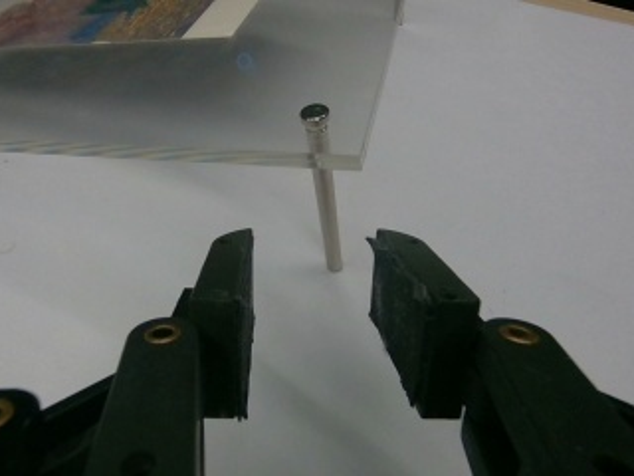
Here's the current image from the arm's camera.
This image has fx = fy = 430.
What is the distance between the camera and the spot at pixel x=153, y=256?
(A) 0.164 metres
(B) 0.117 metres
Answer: A
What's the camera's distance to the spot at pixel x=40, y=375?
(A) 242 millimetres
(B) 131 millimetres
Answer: B
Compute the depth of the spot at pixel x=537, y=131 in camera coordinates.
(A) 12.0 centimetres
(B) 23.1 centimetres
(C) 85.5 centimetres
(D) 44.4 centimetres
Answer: B
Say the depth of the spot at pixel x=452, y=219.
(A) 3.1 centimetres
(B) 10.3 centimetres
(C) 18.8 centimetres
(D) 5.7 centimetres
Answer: C
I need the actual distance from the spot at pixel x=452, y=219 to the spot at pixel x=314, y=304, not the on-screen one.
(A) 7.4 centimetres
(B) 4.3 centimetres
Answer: A
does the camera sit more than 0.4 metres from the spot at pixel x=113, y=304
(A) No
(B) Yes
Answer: A
